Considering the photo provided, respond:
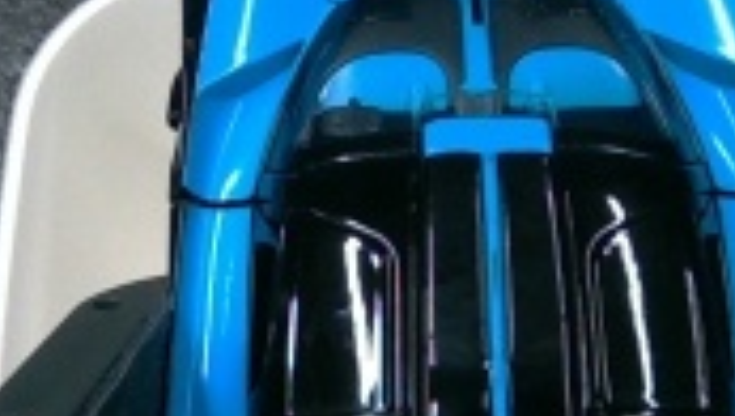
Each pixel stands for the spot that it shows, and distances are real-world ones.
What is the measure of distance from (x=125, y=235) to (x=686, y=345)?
0.149m

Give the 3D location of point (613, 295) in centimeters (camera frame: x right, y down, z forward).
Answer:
(2.2, 0.8, 8.0)

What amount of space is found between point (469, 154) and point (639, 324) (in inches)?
0.84

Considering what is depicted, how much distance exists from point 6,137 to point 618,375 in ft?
0.844

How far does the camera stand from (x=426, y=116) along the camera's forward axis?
0.285 ft

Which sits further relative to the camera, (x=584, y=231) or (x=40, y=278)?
(x=40, y=278)

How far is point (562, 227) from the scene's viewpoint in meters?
0.082

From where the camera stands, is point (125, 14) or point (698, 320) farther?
point (125, 14)

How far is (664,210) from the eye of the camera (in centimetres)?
8.3

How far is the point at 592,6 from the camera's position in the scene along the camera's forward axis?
0.091 meters

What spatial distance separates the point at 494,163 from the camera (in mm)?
84

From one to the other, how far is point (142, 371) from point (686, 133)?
0.054 metres

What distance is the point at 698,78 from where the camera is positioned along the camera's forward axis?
8.9 centimetres

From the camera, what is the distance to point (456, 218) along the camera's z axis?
82 millimetres

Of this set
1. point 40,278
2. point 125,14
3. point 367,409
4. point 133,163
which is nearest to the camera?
point 367,409

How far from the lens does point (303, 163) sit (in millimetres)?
87

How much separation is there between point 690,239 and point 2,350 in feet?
0.376

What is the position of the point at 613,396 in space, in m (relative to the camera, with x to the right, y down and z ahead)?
(0.021, 0.016, 0.077)

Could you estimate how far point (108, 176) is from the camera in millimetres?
201

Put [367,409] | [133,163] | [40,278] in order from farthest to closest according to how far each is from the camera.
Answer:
[133,163] → [40,278] → [367,409]

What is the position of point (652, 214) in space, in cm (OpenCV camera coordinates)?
(2.6, 0.1, 8.3)

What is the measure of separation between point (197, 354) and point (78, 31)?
0.396 ft

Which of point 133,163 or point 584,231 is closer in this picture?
point 584,231
